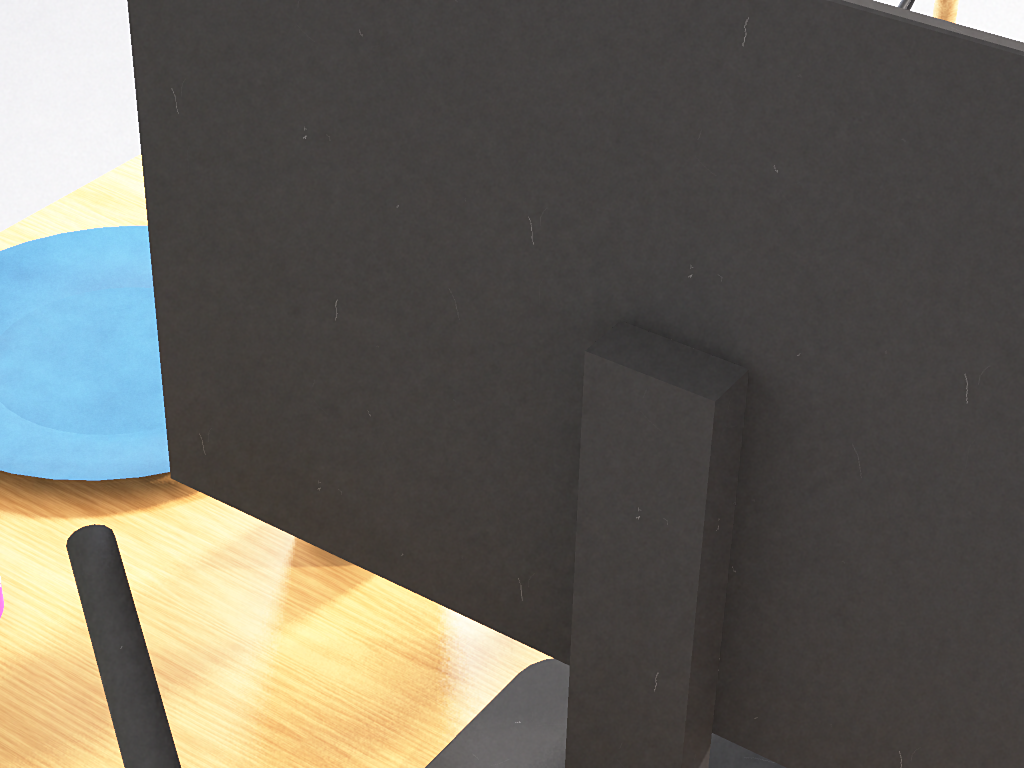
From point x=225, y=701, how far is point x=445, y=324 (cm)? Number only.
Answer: 27.1
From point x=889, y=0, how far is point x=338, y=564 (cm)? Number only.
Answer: 251.1
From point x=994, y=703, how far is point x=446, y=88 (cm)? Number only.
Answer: 30.6
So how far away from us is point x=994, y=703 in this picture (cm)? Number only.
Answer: 78.2
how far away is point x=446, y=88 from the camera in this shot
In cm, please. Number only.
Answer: 79.2
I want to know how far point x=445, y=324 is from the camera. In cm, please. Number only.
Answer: 85.3
